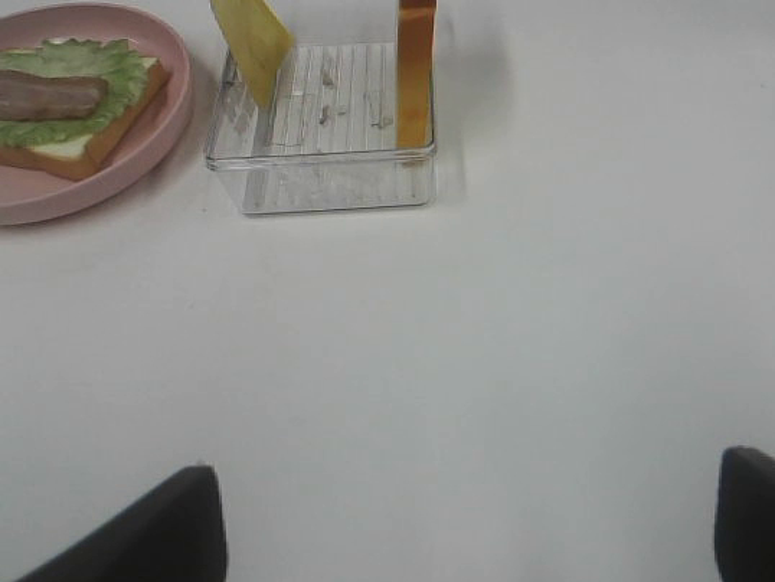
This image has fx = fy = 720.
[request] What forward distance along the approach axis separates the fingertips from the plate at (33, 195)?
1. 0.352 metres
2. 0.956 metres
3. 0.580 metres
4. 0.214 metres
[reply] 1
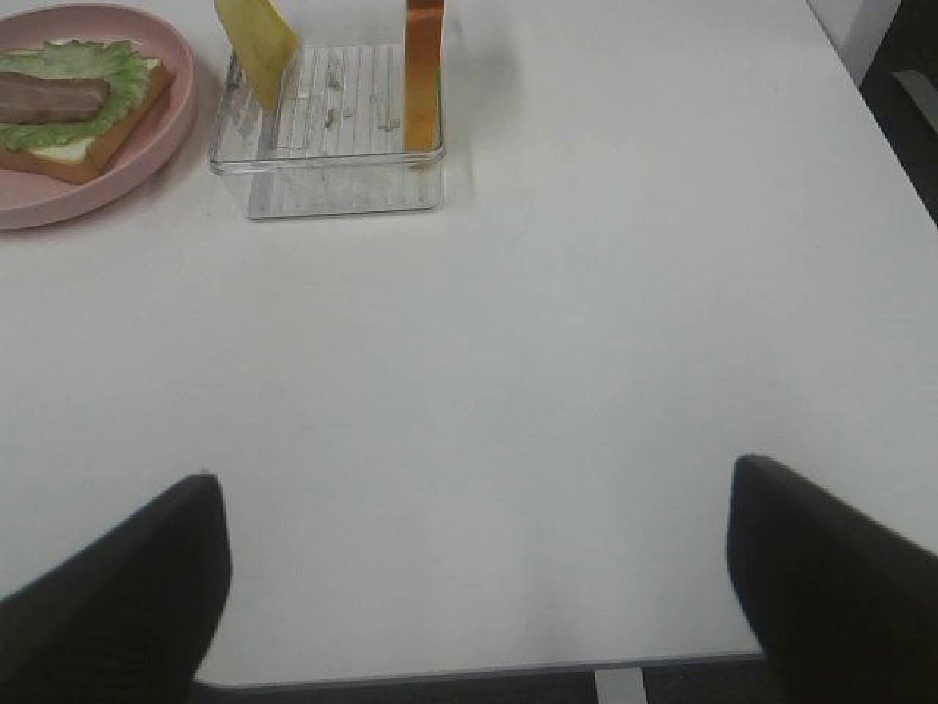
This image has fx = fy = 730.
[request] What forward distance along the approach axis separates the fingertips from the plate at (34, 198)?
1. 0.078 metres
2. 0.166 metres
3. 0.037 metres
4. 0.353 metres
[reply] 4
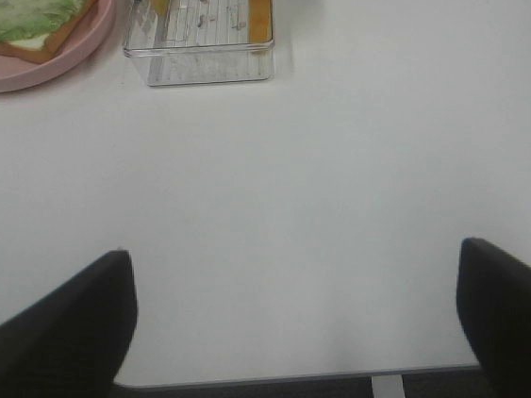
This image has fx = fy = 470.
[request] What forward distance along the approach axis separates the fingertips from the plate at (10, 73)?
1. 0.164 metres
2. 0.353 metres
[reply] 2
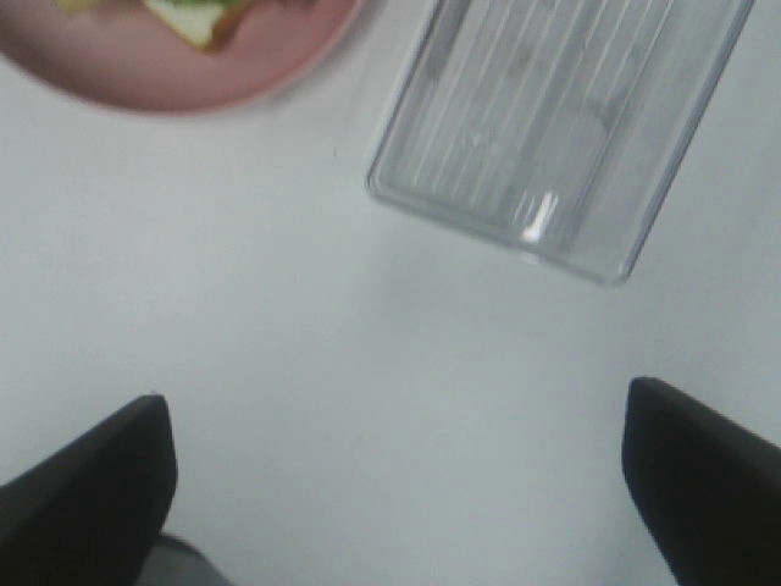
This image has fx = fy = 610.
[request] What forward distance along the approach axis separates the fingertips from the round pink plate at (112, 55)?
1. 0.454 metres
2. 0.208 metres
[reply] 2
